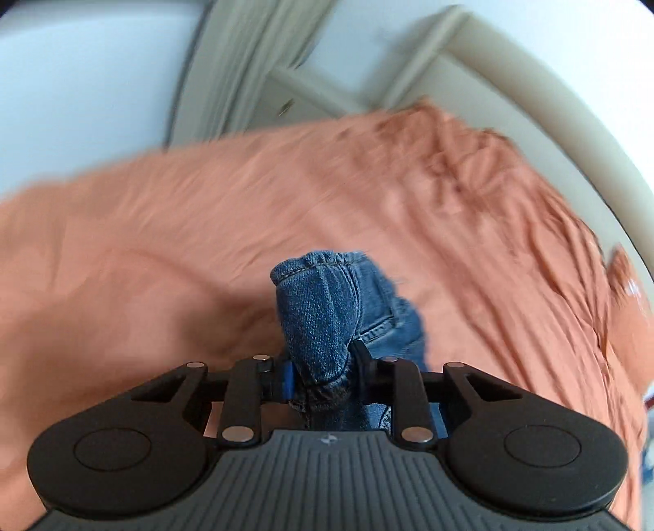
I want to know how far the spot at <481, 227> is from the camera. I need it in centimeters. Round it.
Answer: Roughly 65cm.
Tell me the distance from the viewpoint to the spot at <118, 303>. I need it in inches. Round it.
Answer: Roughly 8in.
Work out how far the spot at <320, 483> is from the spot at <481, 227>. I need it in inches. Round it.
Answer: Straight line: 28in.
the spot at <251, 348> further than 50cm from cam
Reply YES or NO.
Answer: NO
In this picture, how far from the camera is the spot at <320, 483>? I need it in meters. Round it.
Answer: Its depth is about 0.05m.
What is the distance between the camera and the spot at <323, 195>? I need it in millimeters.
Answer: Depth: 430mm.
